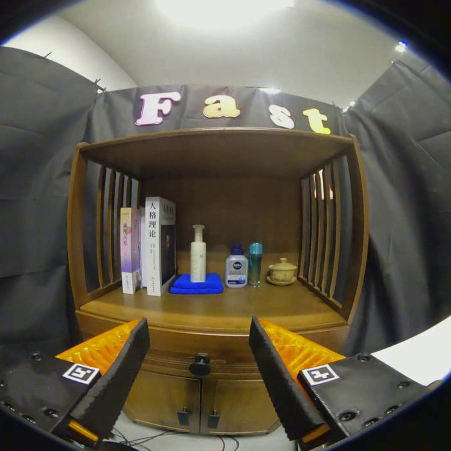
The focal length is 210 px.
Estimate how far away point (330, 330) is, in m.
0.294
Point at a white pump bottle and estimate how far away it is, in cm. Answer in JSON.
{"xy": [198, 246], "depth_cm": 58.0}
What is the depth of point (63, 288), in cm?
82.3
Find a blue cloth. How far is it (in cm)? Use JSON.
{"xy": [210, 286], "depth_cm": 52.3}
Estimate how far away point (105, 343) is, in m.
0.095
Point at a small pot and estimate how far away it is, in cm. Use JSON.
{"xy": [282, 270], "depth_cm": 55.7}
